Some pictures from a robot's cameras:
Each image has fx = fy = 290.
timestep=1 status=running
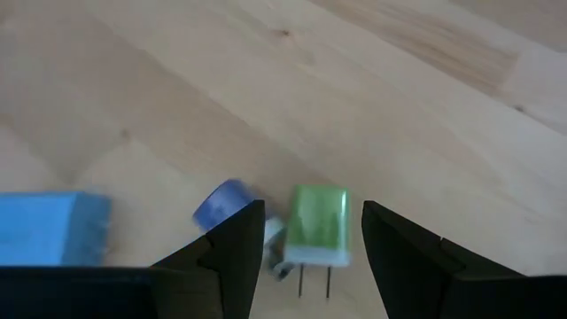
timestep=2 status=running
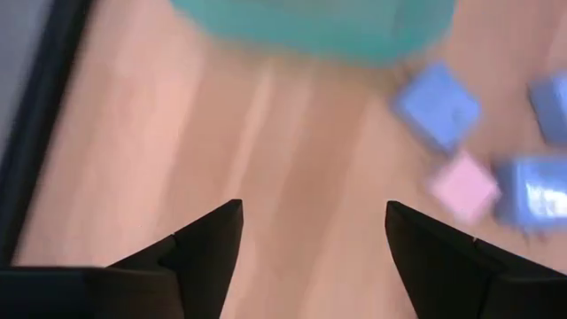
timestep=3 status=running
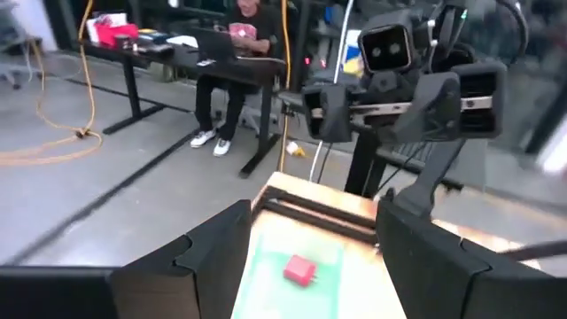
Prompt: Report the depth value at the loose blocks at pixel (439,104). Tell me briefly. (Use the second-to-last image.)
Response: Somewhere near 21.8 centimeters.

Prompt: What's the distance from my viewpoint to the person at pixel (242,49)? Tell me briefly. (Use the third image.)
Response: The camera is 223.4 centimeters from the person at pixel (242,49).

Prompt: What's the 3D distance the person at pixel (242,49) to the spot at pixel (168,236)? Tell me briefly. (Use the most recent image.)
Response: approx 147.6 centimeters

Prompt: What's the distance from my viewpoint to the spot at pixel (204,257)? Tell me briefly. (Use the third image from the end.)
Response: About 6.3 centimeters from the camera.

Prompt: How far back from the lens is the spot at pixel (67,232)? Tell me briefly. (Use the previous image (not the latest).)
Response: 23.4 centimeters or so.

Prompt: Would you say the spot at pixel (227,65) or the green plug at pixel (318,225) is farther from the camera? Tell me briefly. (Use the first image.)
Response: The spot at pixel (227,65).

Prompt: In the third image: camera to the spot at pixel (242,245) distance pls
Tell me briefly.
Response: Roughly 9.2 centimeters from the viewpoint.

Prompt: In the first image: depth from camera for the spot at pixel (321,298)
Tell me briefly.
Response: I'd estimate 14.5 centimeters.

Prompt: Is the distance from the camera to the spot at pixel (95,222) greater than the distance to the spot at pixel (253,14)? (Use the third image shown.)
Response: No.

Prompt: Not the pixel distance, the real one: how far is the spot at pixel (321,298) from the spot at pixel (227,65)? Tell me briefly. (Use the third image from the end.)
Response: 15.2 centimeters

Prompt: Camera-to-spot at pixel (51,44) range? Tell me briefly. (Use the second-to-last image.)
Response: It's 22.0 centimeters away.

